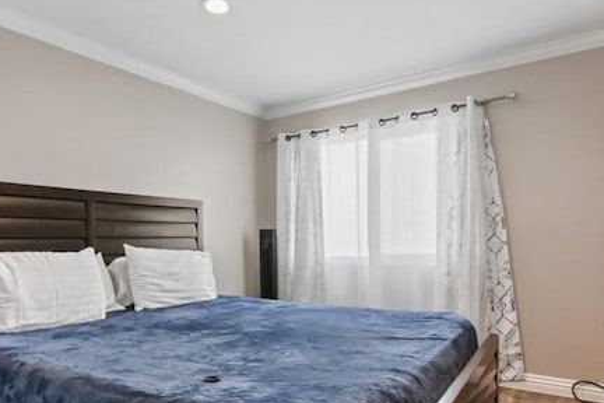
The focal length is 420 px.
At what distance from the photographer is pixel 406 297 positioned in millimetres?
3608

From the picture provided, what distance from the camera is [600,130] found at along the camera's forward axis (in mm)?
2991

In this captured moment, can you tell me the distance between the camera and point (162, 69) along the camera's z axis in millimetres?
3487

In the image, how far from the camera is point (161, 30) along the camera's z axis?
9.48ft

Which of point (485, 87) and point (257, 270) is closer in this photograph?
point (485, 87)

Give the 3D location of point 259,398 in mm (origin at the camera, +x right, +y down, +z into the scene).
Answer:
(-115, 526, 1068)

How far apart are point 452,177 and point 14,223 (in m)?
3.10

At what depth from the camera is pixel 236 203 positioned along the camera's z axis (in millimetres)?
4265

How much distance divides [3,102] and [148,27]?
3.33 feet

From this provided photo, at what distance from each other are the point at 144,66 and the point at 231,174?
1.28 meters

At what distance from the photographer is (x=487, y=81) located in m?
3.45

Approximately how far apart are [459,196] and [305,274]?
1.60 m

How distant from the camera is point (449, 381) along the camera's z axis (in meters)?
1.63

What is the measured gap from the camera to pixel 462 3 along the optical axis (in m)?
2.66

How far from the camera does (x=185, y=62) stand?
338 cm

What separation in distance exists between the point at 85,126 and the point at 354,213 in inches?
92.1

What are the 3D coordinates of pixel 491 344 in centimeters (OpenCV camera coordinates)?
(99, 76, 216)

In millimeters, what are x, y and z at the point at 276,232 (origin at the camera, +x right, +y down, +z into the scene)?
(-263, 325, 4134)

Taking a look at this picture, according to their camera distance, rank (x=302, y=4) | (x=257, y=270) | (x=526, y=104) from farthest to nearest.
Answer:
(x=257, y=270) → (x=526, y=104) → (x=302, y=4)

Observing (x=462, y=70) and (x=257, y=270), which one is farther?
(x=257, y=270)

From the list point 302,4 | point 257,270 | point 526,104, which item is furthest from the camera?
point 257,270

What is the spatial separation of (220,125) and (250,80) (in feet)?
1.88
